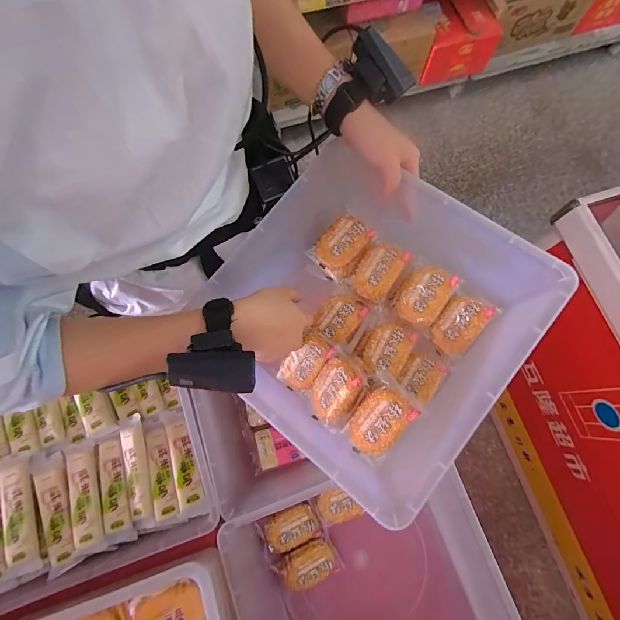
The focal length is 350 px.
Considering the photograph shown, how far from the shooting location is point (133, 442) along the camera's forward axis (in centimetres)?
45.4

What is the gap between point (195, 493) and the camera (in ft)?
1.452

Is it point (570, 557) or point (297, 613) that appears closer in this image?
point (297, 613)

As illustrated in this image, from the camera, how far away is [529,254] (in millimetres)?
354

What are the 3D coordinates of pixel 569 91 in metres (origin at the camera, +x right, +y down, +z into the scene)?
(1.284, -1.082, 1.739)

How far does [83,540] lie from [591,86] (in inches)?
100.65

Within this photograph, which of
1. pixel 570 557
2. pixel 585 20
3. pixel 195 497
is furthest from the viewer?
pixel 585 20

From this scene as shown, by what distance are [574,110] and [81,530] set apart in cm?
234.3

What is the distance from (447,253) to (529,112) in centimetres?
179.8

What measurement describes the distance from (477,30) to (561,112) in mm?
624

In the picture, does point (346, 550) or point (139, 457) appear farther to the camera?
point (346, 550)

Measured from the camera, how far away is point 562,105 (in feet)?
5.576

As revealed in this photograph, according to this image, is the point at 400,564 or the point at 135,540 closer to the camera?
the point at 135,540

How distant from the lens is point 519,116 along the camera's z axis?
1699 mm

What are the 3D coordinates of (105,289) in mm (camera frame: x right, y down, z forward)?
(-240, -24, 411)

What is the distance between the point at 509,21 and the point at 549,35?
0.330 meters

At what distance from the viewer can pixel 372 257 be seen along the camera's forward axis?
0.467m

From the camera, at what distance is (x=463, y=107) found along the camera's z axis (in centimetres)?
169.5

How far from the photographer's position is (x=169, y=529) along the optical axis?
440 millimetres

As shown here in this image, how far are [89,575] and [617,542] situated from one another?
112.7 centimetres

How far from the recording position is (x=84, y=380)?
0.301 meters

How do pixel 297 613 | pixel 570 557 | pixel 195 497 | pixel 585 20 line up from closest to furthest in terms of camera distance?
pixel 195 497, pixel 297 613, pixel 570 557, pixel 585 20

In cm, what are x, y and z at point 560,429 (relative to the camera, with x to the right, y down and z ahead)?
(66.3, 31.7, 92.9)
